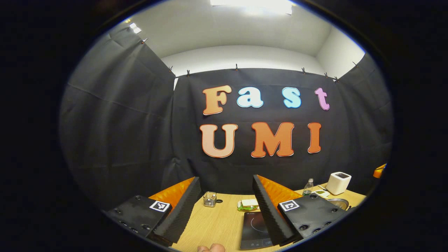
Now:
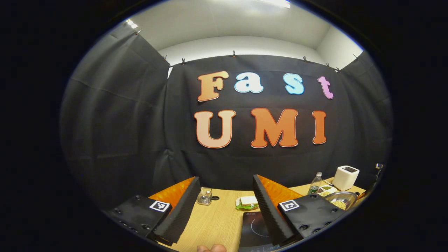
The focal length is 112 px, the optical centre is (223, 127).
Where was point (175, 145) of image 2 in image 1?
[181, 154]
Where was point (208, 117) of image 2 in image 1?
[213, 130]
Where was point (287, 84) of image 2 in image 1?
[285, 98]
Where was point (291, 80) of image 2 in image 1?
[289, 94]
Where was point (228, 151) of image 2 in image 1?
[231, 160]
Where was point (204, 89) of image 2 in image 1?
[209, 103]
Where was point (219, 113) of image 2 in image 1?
[223, 126]
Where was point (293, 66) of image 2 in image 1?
[292, 79]
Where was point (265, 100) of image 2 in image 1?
[264, 114]
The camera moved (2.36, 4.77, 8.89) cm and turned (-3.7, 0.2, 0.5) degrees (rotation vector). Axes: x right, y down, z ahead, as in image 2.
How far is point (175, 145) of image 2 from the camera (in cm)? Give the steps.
In image 1: (181, 154)
Lens distortion: too large to triangulate
Depth by eye ≈ 82.7 cm
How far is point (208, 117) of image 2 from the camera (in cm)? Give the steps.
In image 1: (213, 130)
Lens distortion: small
Without the rotation = (213, 130) rotated by (3.7, -0.2, -0.5) degrees = (213, 123)
Parallax in y = 123 - 117 = 6 px, too small to triangulate
Depth by eye ≈ 83.1 cm
